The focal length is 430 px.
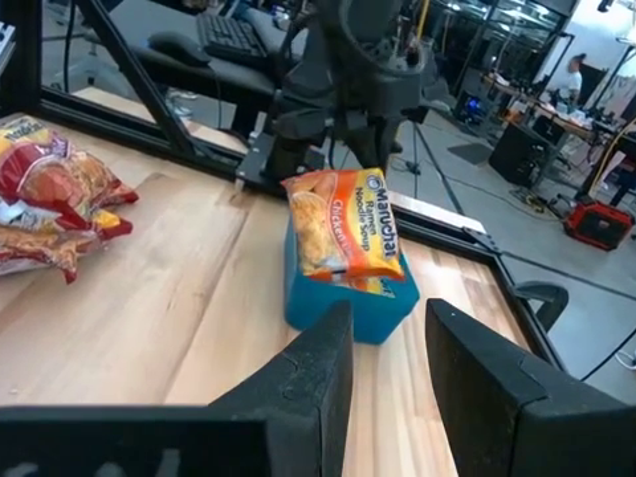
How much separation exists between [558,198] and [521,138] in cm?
71.2

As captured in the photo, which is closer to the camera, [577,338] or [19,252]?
[19,252]

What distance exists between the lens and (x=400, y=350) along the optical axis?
0.445 meters

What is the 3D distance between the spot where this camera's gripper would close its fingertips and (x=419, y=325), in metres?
0.404

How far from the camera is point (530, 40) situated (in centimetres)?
439.4

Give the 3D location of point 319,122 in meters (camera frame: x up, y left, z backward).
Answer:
(0.147, -0.004, -0.545)

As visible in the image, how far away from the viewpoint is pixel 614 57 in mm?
4024

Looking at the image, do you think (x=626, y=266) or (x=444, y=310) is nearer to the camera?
(x=444, y=310)

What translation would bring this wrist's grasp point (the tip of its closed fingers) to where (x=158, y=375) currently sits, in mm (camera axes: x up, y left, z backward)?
(-86, 141, -228)

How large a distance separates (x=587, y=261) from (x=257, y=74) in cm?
316.6

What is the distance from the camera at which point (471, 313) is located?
0.548 metres

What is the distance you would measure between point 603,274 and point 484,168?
5.849ft

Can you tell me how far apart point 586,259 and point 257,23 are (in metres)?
3.141

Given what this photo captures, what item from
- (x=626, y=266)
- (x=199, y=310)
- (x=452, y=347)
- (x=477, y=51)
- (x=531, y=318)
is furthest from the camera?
(x=477, y=51)

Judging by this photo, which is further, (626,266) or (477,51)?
(477,51)

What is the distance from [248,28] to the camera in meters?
1.168

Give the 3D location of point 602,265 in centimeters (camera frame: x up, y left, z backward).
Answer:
(-21.4, -223.9, -317.0)

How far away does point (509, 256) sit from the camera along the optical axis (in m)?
2.761

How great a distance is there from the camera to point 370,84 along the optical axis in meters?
0.392

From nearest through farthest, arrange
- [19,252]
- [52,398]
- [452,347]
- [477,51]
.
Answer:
[452,347]
[52,398]
[19,252]
[477,51]

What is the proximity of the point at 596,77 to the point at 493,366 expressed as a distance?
5.073m

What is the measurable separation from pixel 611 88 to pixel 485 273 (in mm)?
4254

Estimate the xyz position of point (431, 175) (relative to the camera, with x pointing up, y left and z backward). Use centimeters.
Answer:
(54.7, -99.1, -365.6)

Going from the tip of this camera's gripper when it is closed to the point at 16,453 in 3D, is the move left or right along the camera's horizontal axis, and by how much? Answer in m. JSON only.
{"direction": "left", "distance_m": 0.044}

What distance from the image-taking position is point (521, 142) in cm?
410.6

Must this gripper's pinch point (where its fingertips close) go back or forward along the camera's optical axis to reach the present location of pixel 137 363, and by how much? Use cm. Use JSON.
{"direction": "forward", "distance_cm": 23.1}

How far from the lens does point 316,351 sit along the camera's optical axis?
7.4cm
